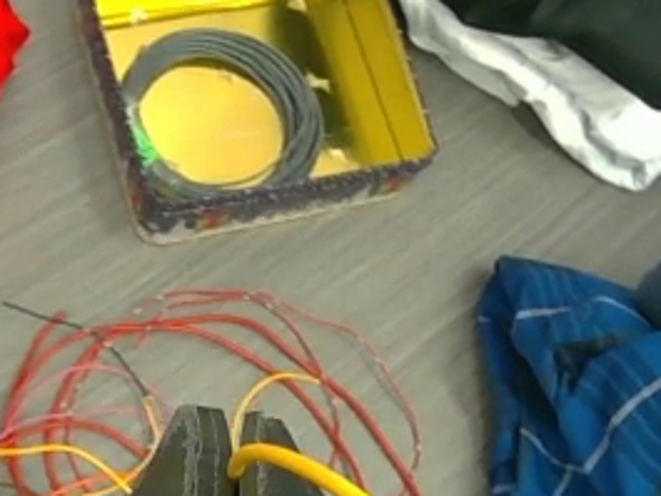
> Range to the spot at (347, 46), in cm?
60.6 cm
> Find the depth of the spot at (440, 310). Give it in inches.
22.7 in
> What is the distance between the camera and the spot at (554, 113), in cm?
61.2 cm
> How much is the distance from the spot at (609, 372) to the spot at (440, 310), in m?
0.113 m
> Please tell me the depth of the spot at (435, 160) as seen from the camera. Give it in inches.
24.2 in
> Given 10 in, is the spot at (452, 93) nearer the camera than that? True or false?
false
